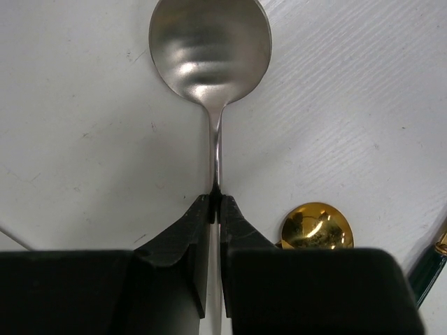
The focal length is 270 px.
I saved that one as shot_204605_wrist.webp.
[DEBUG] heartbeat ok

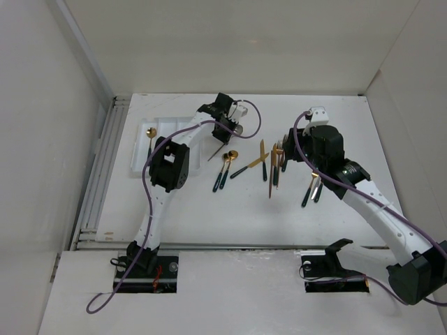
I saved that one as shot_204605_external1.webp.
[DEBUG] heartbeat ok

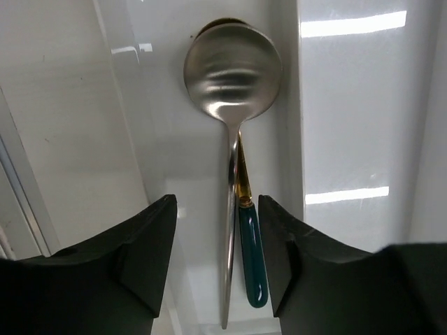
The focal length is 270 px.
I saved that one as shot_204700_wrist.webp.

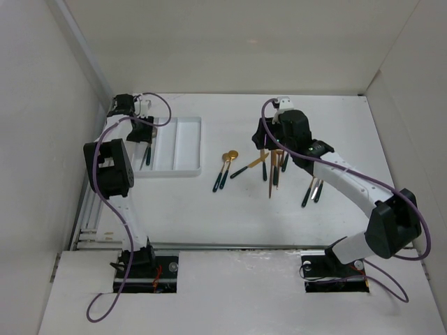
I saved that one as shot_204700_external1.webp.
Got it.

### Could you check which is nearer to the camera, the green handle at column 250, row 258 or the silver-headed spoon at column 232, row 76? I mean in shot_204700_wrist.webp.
the silver-headed spoon

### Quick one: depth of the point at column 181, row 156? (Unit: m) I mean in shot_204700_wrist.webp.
0.163 m

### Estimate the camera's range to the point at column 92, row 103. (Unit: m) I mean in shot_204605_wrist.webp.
0.129 m

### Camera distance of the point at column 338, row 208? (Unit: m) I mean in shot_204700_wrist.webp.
0.175 m

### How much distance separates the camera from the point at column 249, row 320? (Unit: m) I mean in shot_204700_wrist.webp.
0.213 m

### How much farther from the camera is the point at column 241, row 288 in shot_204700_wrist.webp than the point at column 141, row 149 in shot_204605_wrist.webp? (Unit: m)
0.062 m

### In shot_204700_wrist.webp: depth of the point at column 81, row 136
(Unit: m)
0.167 m

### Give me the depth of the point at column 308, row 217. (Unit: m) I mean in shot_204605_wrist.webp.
0.154 m

